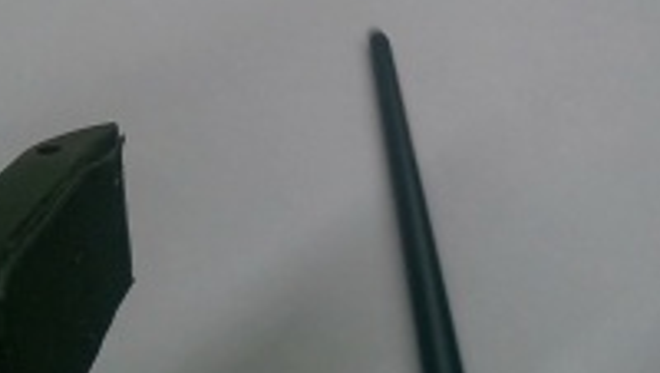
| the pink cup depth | Can't see any pink cup. |
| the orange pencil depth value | Orange pencil not found. |
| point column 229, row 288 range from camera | 5.7 inches. |
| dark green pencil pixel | column 424, row 272 |
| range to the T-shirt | Not found. |
